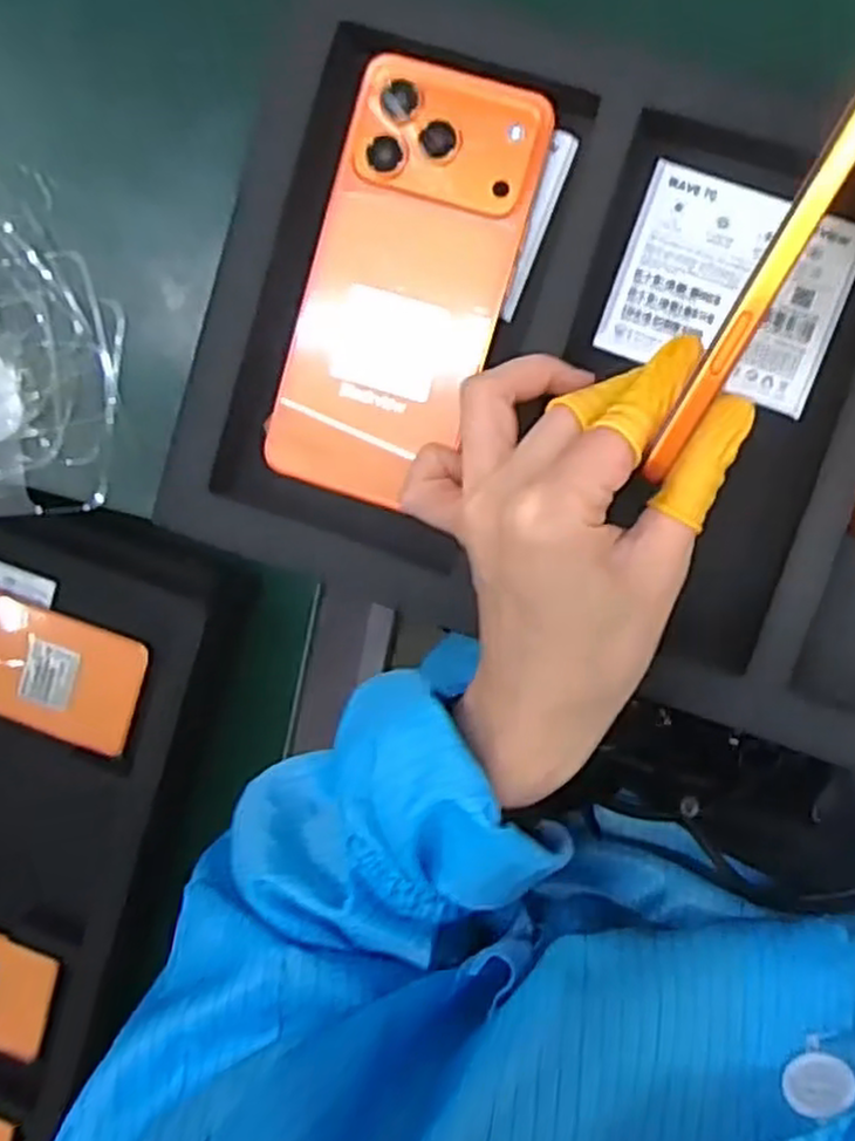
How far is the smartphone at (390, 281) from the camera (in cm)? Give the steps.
Edge pixels: (468, 74), (350, 497)
Actual span across the view: about 17.2 cm
Span in the image = sqrt((468 - 350)^2 + (497 - 74)^2) = 439 px
Focal length: about 850 px
Distance from the camera = focal length * actual span / span in the image = 850 * 17.2 / 439 = 33.3 cm
